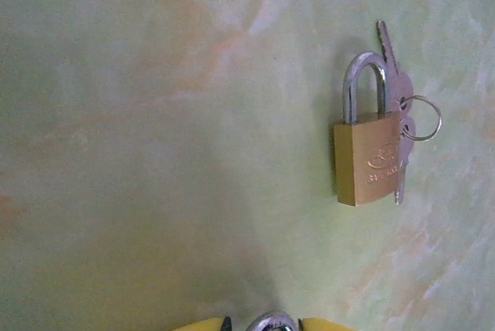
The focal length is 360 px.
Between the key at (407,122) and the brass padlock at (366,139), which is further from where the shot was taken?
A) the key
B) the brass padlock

A

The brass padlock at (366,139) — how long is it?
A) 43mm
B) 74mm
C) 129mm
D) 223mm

A

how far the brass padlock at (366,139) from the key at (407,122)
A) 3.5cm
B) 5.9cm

A

